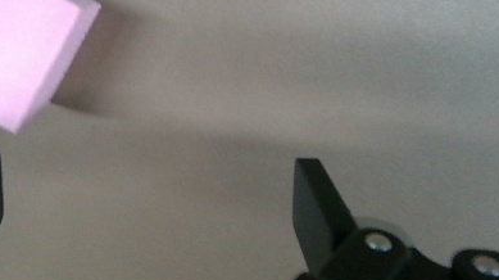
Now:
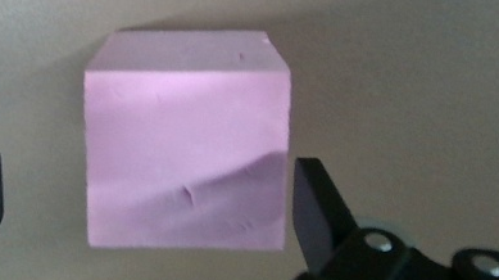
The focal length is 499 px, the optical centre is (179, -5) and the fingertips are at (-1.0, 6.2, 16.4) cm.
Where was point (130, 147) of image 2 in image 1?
out of view
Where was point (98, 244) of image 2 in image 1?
out of view
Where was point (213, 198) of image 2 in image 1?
out of view
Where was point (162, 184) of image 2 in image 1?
out of view
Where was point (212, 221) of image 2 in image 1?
out of view
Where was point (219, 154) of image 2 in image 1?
[7, 40]
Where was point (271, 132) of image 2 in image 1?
[48, 42]
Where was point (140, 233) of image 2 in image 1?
out of view
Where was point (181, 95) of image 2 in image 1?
out of view
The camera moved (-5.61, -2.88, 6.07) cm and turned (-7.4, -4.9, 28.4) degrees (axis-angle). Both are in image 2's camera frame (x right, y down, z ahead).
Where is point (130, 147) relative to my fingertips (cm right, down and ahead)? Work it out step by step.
Match in image 1: out of view, so can't triangulate
Estimated depth ≈ 15.5 cm
Right of the camera = (x - centre x) * depth / focal length = (130 - 179) * 15.5 / 499 = -1.5 cm
Down from the camera = (y - centre y) * depth / focal length = (147 - (-5)) * 15.5 / 499 = 4.7 cm
From the fingertips = (right, down, depth) - fingertips = (-1.5, 4.7, 15.5) - (-1.0, 6.2, 16.4) = (-0.5, -1.5, -0.9) cm
Between the fingers? maybe
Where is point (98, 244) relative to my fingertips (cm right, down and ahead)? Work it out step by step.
Match in image 1: out of view, so can't triangulate
Estimated depth ≈ 16.0 cm
Right of the camera = (x - centre x) * depth / focal length = (98 - 179) * 16.0 / 499 = -2.6 cm
Down from the camera = (y - centre y) * depth / focal length = (244 - (-5)) * 16.0 / 499 = 8.0 cm
From the fingertips = (right, down, depth) - fingertips = (-2.6, 8.0, 16.0) - (-1.0, 6.2, 16.4) = (-1.6, 1.8, -0.4) cm
Between the fingers? maybe
